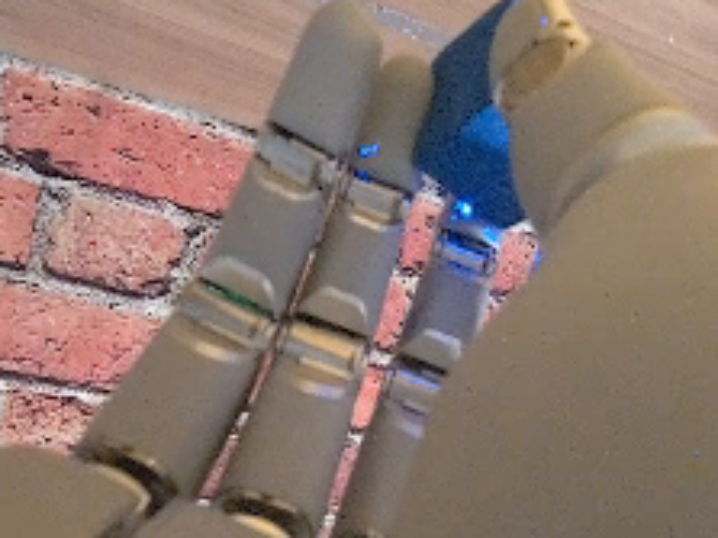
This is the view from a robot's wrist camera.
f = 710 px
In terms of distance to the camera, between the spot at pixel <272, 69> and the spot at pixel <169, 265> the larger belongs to the spot at pixel <169, 265>.
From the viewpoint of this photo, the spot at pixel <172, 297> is 0.585 metres away.
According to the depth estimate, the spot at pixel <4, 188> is 0.555 metres from the camera.
